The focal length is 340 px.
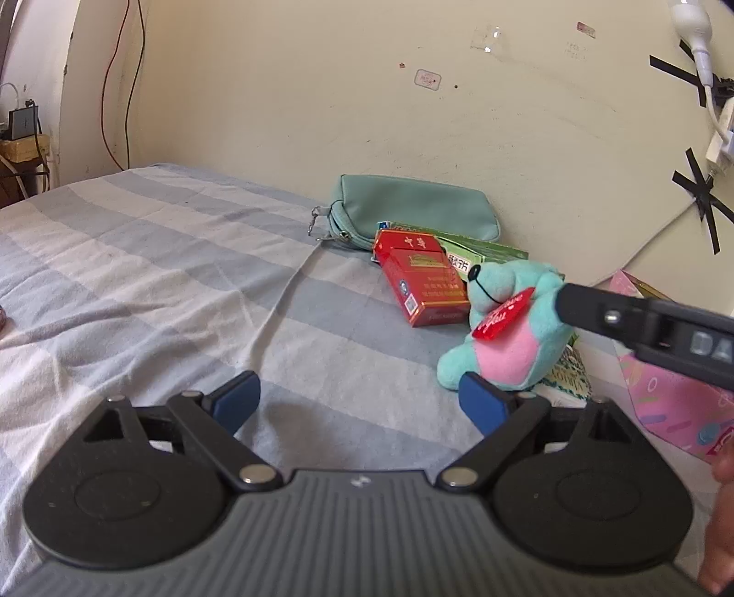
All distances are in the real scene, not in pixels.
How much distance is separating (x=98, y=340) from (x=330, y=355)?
14.1 centimetres

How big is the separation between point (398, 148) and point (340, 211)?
0.550 feet

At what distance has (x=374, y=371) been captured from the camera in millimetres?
199

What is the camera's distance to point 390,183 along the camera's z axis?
1.245 ft

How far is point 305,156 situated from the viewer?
18.57 inches

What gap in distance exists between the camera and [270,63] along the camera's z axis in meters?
0.413

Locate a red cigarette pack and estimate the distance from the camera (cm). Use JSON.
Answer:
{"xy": [420, 280], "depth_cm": 25.8}

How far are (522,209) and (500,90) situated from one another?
0.560 feet

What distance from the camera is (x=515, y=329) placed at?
0.532 feet

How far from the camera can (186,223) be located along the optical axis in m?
0.311

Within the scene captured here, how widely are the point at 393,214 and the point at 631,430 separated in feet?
1.105

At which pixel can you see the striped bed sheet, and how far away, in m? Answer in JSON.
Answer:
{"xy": [161, 275], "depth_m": 0.224}

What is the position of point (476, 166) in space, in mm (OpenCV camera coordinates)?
(162, -177, 426)

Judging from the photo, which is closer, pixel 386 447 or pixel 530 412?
pixel 530 412

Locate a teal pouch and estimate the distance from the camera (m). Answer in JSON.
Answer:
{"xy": [413, 208], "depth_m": 0.387}

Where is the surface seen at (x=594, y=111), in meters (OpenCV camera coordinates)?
(0.330, -0.257, 0.342)

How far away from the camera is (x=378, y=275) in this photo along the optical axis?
312 mm

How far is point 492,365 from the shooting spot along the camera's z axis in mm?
172

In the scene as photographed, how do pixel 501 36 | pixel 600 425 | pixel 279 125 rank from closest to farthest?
pixel 600 425
pixel 501 36
pixel 279 125

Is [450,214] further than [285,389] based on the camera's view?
Yes
